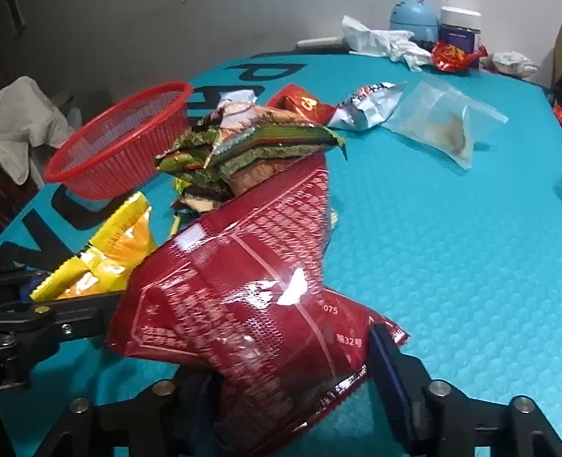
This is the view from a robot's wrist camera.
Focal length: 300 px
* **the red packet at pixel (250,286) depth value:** 3in.
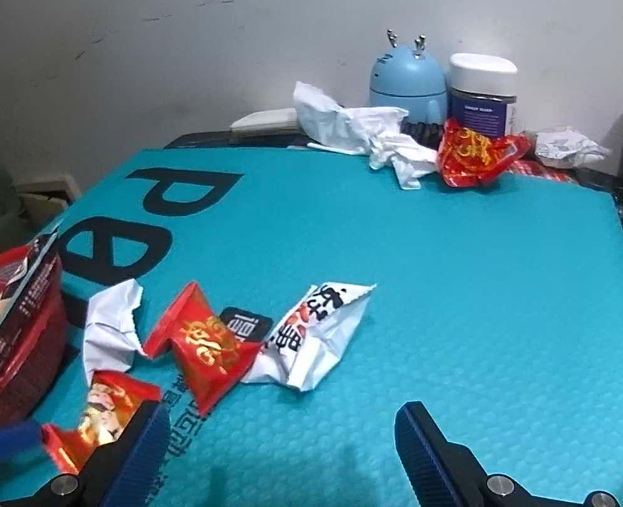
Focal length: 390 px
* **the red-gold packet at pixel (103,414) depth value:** 7in.
